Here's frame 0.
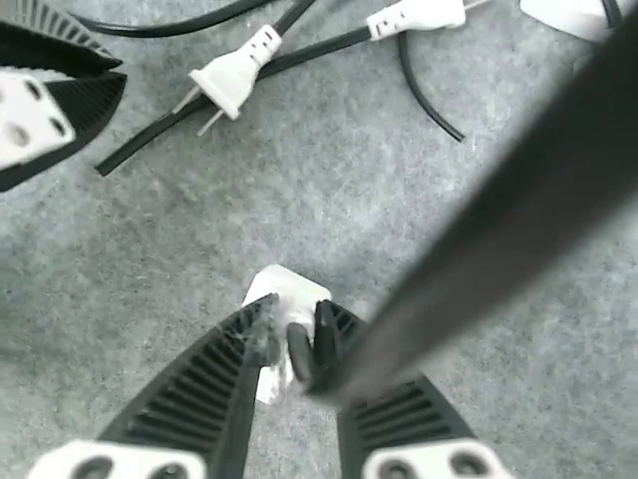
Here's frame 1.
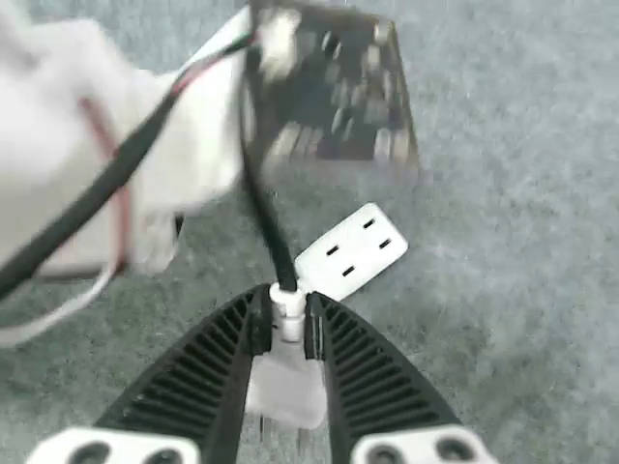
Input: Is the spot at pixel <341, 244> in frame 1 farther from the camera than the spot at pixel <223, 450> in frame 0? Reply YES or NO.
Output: YES.
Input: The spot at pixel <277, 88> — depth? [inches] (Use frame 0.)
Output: 8.1 in.
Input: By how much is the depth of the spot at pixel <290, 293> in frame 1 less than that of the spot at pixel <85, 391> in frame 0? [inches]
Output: 2.2 in.
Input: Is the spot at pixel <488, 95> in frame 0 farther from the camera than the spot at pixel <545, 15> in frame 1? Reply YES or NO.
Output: NO.
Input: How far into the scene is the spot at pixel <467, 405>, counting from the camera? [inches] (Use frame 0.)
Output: 7.8 in.
